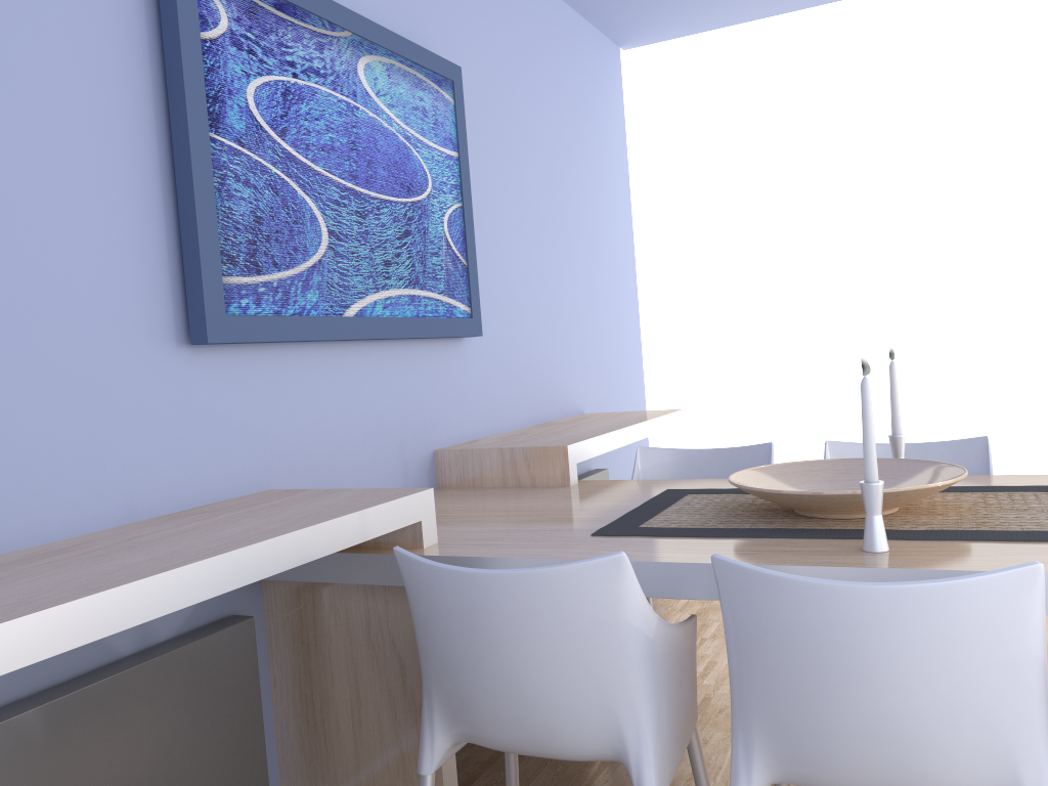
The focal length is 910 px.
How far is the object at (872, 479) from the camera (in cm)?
161.5
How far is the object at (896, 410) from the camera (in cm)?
229.9
